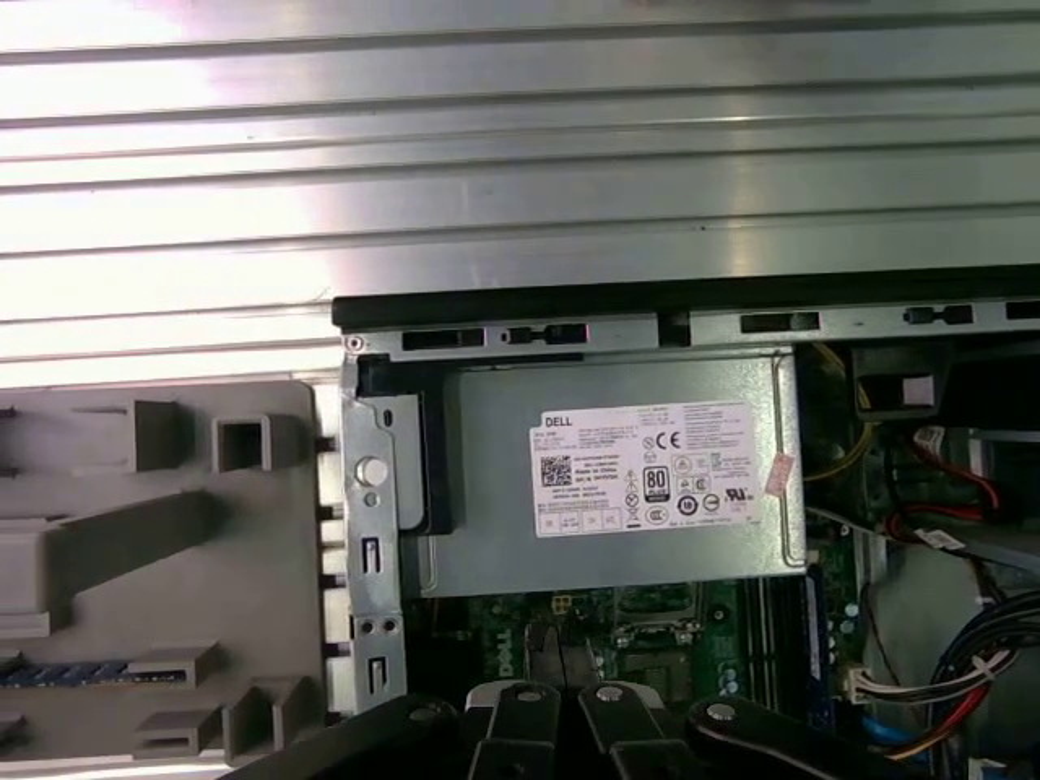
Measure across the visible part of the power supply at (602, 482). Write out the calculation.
True span ~ 7.8 cm
Edge pixels: (595, 356), (609, 585)
Span in the image = sqrt((609 - 595)**2 + (585 - 356)**2) = 229 px
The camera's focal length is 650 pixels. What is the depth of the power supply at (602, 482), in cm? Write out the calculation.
Depth = focal length * true span / span in the image = 650 * 7.8 / 229 = 22.1 cm
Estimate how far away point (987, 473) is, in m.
0.299
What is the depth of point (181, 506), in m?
0.345
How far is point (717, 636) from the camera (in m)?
0.360
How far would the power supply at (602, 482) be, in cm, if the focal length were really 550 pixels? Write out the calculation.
Depth = focal length * true span / span in the image = 550 * 7.8 / 229 = 18.7 cm
